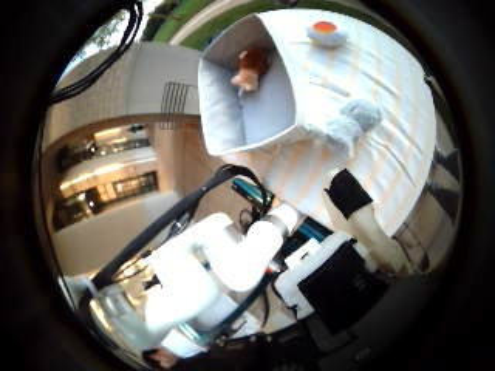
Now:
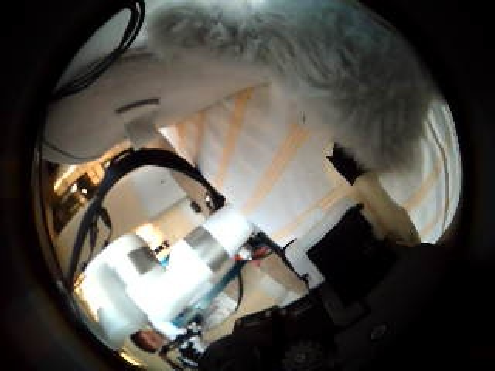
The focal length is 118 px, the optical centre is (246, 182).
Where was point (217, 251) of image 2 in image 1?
[283, 226]
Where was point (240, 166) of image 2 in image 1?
[299, 172]
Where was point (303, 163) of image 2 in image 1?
[328, 166]
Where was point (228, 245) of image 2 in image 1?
[288, 224]
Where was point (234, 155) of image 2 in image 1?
[296, 167]
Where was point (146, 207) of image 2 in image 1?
hidden
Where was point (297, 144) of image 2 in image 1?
[325, 159]
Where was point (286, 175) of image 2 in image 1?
[322, 172]
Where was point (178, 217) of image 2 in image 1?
hidden
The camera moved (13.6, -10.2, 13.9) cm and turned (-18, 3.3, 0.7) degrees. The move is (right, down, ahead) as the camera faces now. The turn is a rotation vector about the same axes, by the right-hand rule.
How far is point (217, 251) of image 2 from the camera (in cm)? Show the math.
Match in image 1: (283, 226)
Lens distortion: too large to triangulate
Estimated depth ≈ 18.7 cm
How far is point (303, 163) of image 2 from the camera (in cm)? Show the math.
Match in image 1: (328, 166)
Lens distortion: too large to triangulate
Estimated depth ≈ 10.0 cm
